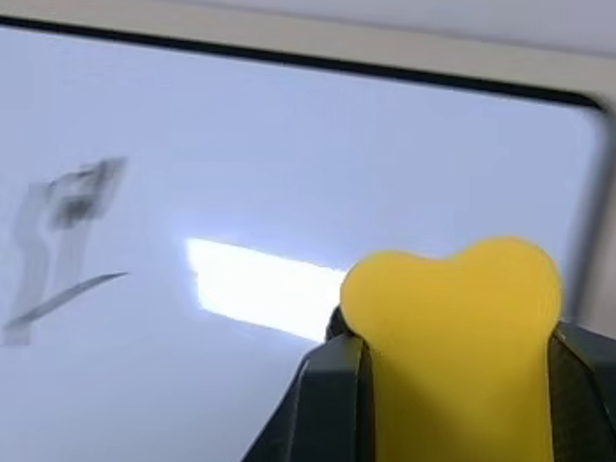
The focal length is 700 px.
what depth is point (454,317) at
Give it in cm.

9.4 centimetres.

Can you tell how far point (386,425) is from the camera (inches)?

3.6 inches.

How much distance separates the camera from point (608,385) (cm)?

7.3 centimetres.

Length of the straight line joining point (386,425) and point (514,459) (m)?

0.017 metres.

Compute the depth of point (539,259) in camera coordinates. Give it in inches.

3.9 inches.

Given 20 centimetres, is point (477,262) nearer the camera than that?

Yes.

